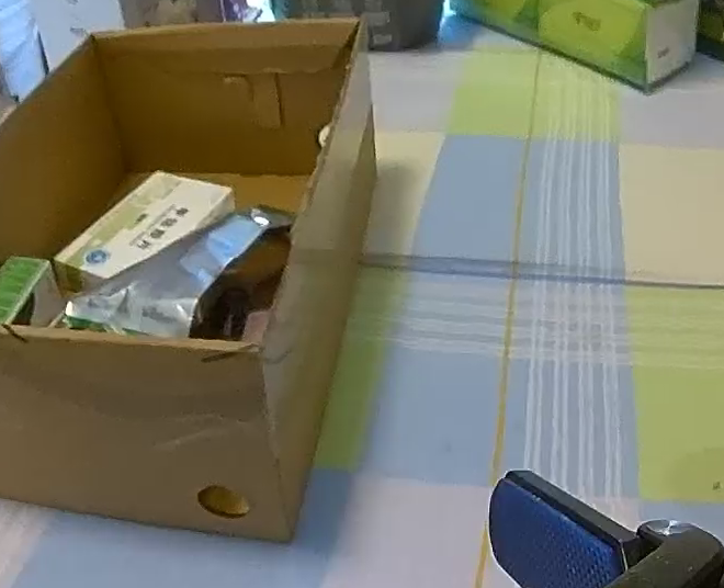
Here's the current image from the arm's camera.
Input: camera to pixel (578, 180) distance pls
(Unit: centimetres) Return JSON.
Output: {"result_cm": 61.0}
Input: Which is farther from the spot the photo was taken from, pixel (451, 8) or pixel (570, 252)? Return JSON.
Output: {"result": "pixel (451, 8)"}
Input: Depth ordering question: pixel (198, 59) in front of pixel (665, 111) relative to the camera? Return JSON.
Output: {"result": true}
